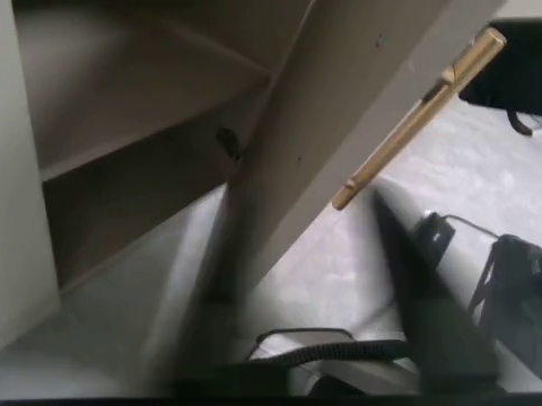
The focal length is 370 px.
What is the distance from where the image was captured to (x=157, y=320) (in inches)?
26.95

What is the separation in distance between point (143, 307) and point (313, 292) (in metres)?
0.37

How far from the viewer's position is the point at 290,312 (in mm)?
811

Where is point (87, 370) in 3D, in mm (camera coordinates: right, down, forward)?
(-295, 270, 601)

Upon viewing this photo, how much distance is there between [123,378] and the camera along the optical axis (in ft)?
2.03

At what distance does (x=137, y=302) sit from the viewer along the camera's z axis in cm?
69.1

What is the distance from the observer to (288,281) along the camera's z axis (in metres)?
0.85

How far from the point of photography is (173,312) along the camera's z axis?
70.8 centimetres

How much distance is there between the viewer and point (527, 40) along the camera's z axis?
192 mm

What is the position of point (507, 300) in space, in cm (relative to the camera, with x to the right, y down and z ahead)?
(27.8, 11.5, 42.0)

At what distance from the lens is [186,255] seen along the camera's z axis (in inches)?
30.84

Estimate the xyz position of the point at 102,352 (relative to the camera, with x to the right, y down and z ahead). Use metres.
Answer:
(-0.281, 0.250, 0.623)

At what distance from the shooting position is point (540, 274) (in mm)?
441
